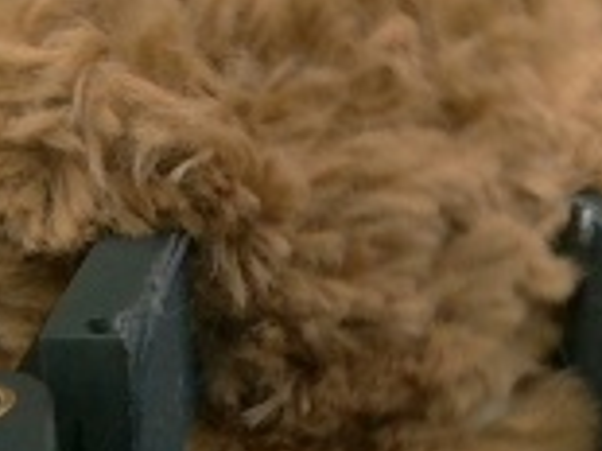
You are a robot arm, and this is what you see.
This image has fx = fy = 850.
How far is the surface at (456, 312) away from the surface at (238, 169) in inches? No need to be exact. Answer: About 1 inch
Give the depth of the surface at (456, 312) relative to the camera. (Unit: inches) No need to be exact. Answer: About 3 inches
Tell me how far it is between the surface at (106, 91) and the surface at (347, 254). (Unit: inches) No need to be exact. Answer: About 1 inch
What depth does the camera see the surface at (238, 169) at in inches? No need to be exact. Answer: About 3 inches
How far away from the viewer does the surface at (390, 324) sit in inches? No need to be exact. Answer: About 3 inches
